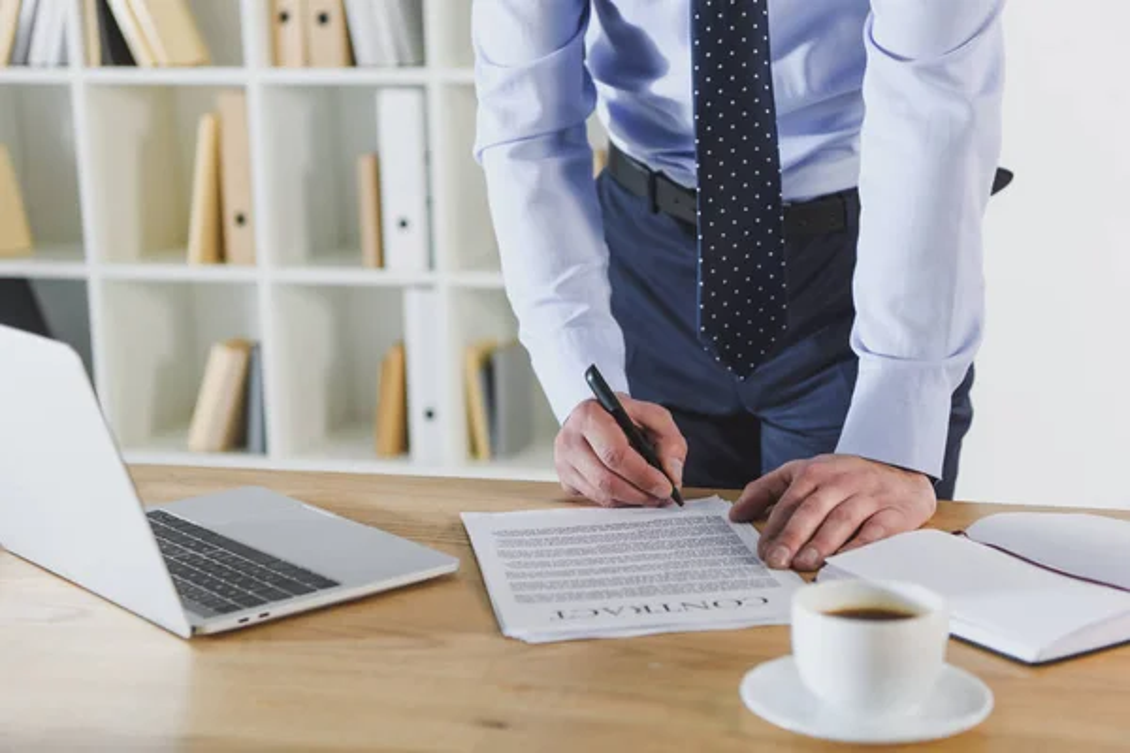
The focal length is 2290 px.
(1) Give me a length estimate for the white binder @ (403,179).
[a] 0.28 meters
[b] 0.19 meters
Solution: a
(2) How far back from the lens is the beige binder @ (236,179)?
[a] 18.76 meters
[b] 3.56 meters
[c] 6.20 meters
[d] 10.78 meters
Solution: b
(3) Can I get the width of the white coffee cup?
[a] 0.04 meters
[b] 0.09 meters
Solution: b
